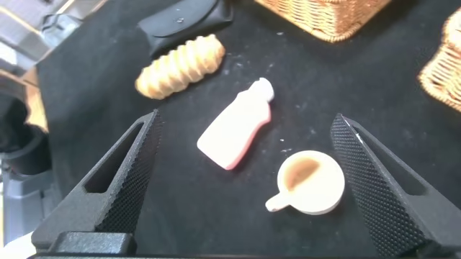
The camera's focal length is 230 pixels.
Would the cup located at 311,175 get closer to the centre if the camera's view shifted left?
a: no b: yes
a

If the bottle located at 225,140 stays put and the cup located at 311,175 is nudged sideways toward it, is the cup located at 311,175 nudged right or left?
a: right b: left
b

